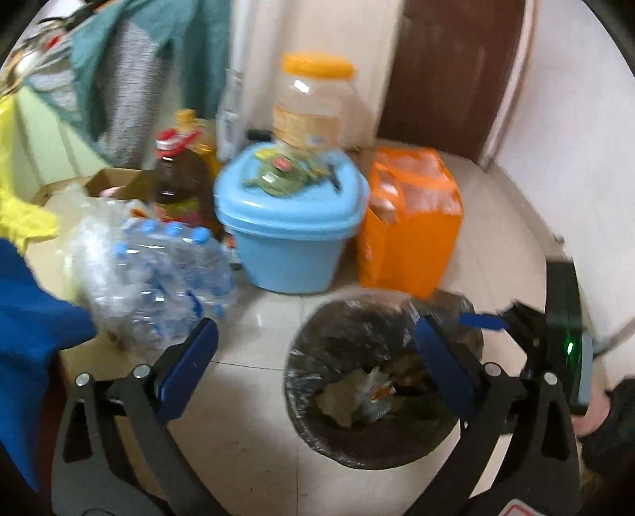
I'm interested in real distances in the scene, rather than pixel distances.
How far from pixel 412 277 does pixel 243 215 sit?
0.340 meters

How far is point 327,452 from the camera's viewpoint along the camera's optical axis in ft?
0.632

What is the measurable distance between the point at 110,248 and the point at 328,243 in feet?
1.349

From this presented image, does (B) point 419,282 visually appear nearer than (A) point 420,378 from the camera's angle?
No

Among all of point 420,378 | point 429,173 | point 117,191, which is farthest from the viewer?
point 117,191

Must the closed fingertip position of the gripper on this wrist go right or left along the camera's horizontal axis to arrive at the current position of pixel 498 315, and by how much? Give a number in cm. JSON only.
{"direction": "right", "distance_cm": 19.8}

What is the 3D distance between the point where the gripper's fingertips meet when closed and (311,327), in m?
0.174

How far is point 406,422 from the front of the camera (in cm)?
28.9

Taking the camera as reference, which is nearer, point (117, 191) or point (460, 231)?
point (117, 191)

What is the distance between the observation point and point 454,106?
1.035m

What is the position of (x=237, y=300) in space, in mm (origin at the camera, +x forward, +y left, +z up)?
(544, 181, -110)

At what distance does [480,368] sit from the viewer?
65mm

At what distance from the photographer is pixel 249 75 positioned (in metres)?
0.372

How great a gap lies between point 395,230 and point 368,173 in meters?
0.203

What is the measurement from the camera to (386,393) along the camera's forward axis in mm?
390

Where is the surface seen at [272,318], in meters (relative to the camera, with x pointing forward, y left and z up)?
(0.527, 0.095, -0.144)

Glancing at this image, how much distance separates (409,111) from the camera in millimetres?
1111

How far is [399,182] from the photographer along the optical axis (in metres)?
0.439

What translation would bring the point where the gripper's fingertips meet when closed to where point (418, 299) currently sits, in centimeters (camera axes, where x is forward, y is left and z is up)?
(18.9, -14.7, -3.1)

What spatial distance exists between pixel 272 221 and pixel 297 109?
18.6 centimetres

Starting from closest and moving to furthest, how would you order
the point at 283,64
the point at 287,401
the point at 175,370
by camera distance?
1. the point at 175,370
2. the point at 287,401
3. the point at 283,64

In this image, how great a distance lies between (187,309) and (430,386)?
43.3 cm

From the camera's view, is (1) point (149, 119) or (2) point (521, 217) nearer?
(1) point (149, 119)

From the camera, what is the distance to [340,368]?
294mm

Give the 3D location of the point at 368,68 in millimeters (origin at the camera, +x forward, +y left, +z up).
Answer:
(378, -107, 374)

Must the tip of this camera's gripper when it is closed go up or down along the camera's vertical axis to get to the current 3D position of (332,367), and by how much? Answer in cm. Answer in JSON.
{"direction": "down", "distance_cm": 10.8}

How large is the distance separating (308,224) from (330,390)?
0.923 feet
